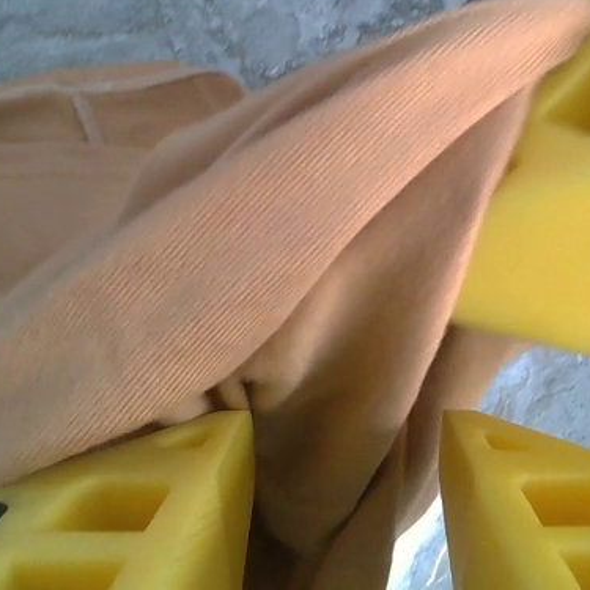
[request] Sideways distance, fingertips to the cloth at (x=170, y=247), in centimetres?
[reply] left by 1.9 cm
